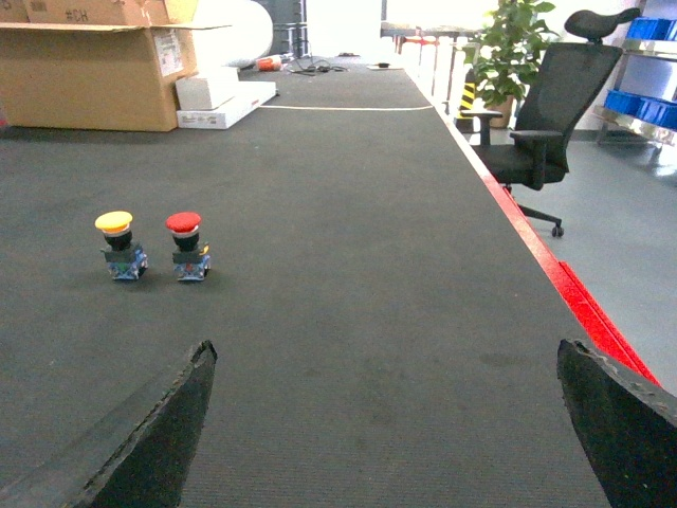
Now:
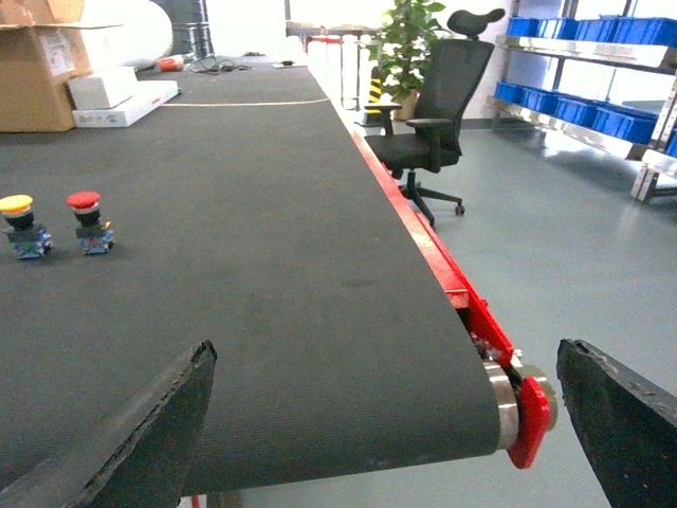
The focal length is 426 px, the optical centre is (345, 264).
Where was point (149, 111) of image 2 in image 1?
[248, 113]
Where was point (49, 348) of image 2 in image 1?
hidden
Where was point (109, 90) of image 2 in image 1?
[212, 91]
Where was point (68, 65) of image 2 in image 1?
[177, 65]
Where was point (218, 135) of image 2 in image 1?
[317, 144]
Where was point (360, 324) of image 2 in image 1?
[512, 427]
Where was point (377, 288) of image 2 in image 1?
[526, 370]
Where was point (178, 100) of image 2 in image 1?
[276, 101]
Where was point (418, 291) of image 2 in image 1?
hidden
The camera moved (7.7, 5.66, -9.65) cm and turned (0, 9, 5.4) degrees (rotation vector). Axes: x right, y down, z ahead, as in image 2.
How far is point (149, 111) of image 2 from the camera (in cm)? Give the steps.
Match in image 1: (248, 113)
Lens distortion: small
Without the rotation = (248, 113) rotated by (0, -9, -5.4) degrees = (160, 119)
Parallax in x = 160 - 149 = 11 px
Pixels from centre = 160 - 345 = -185 px
Depth = (focal length * move right - pixels from centre * move ahead) / parallax = (426 * 7.7 - (-185) * (-9.65)) / 11 = (3280.2 - 1785.25) / 11 = 1494.95 / 11 = 135.9 cm
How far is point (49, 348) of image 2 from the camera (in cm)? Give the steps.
Match in image 1: hidden, so can't triangulate
Depth by eye: about 42.1 cm
